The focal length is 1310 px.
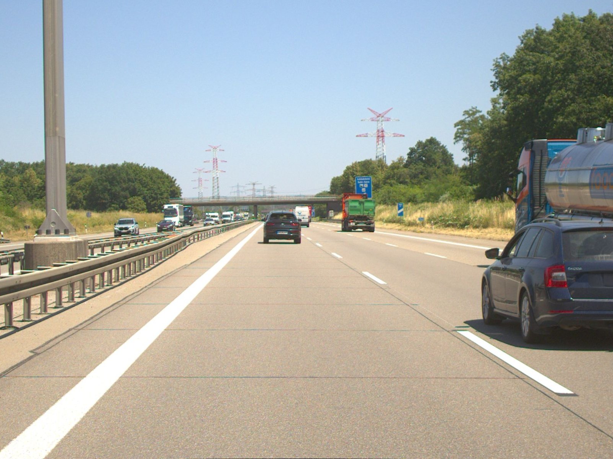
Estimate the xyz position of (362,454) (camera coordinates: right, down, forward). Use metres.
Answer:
(0.35, 1.41, 8.28)

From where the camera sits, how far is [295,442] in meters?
8.73

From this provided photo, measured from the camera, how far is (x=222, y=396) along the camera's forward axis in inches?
429

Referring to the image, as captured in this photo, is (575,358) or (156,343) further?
(156,343)

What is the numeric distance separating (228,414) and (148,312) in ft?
32.7

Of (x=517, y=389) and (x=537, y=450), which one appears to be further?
(x=517, y=389)

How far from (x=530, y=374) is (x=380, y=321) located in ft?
20.6

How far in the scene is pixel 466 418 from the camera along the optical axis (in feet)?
32.5

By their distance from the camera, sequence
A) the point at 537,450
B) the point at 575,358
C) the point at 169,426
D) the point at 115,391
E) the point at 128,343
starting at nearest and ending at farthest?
the point at 537,450 → the point at 169,426 → the point at 115,391 → the point at 575,358 → the point at 128,343

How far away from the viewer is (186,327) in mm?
17407

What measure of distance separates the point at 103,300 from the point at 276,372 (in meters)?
10.8

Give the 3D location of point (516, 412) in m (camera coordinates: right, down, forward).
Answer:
(1.63, 1.41, 10.21)

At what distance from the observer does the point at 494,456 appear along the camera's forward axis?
27.3 feet

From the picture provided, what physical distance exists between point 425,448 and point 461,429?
36.9 inches

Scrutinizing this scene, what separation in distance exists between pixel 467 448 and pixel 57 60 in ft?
65.1

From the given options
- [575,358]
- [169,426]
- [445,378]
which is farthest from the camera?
[575,358]

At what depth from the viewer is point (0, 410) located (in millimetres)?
10080

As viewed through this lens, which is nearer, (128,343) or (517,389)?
(517,389)

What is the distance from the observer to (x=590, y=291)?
13.4 metres

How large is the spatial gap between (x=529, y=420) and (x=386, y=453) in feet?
5.68

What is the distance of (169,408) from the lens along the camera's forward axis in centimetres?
1038

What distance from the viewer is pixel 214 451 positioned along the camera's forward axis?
841 centimetres

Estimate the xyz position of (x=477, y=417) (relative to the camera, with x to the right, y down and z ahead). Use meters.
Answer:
(1.29, 1.41, 9.93)
